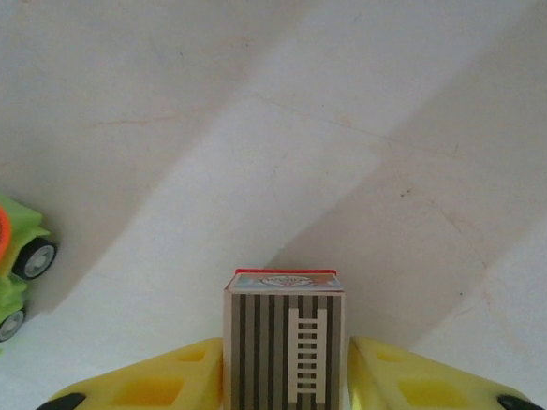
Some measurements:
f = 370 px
Input: What distance is the striped truck at (285, 347) from the camera at?
Output: The z-distance from the camera to the striped truck at (285, 347) is 7.7 centimeters.
Input: What planar nudge makes the fingers point straight at the striped truck at (285, 347)?
Output: To point right at the striped truck at (285, 347), I need to shift 0.1 centimeters left and 1.5 centimeters up.
